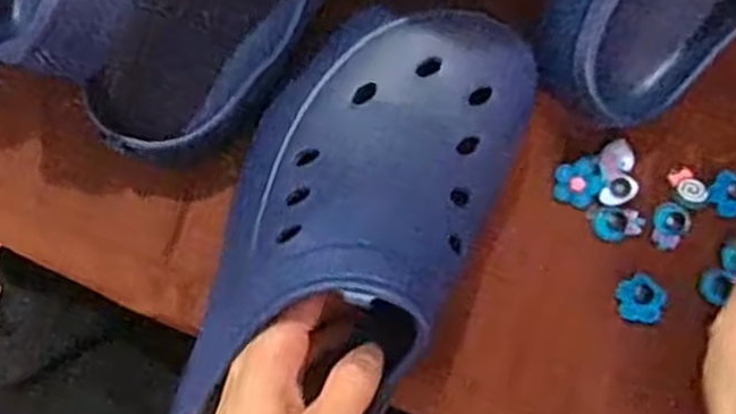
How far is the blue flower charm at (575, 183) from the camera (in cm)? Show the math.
Edge pixels: (584, 156), (584, 212)
Real size ≈ 3.0 cm
Apparent size = 212 - 156 = 56 px
Focal length ≈ 880 px
Depth = focal length × real size / apparent size = 880 × 3.0 / 56 = 47.1 cm
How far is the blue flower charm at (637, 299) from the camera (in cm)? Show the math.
Edge pixels: (613, 299), (667, 299)
Real size ≈ 2.9 cm
Apparent size = 667 - 613 = 54 px
Depth = focal length × real size / apparent size = 880 × 2.9 / 54 = 47.3 cm
